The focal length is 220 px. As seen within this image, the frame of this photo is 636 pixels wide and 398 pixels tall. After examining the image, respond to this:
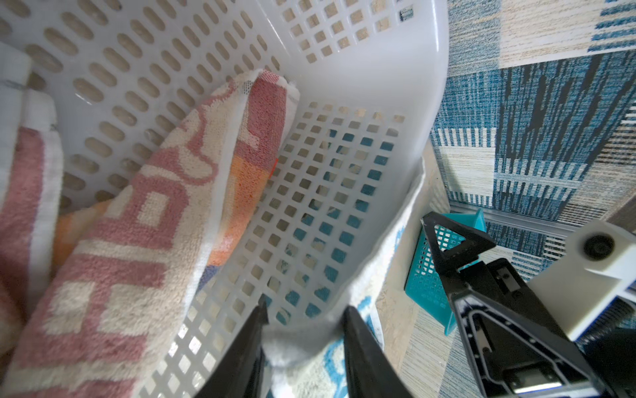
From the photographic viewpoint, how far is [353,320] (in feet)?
0.27

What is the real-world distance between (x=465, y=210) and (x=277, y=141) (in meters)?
0.86

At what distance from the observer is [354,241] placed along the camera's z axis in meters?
0.13

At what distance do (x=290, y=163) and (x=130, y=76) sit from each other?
101 millimetres

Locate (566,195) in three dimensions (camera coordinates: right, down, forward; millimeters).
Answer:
(617, 8, 526)

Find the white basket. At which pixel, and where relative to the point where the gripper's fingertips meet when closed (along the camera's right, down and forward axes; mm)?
(379, 52), offset (51, -141, 58)

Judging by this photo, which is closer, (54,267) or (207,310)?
(54,267)

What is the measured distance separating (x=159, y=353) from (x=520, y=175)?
0.73 meters

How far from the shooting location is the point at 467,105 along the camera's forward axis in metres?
0.42

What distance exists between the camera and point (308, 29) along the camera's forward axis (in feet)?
0.53

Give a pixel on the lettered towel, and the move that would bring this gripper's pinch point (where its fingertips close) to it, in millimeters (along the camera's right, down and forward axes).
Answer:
(137, 241), offset (-74, -30, 6)

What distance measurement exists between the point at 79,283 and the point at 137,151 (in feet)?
0.22

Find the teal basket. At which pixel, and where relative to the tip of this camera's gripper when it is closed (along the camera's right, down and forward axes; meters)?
(426, 286), offset (0.275, 0.148, 0.408)

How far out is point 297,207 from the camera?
0.15 meters

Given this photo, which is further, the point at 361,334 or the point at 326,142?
the point at 326,142

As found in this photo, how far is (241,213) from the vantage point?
0.453 ft

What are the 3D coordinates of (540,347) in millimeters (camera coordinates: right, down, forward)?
(153, 94, 145)

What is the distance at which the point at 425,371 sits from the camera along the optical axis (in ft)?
2.28

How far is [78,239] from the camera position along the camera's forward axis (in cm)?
9.8

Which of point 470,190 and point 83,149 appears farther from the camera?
point 470,190
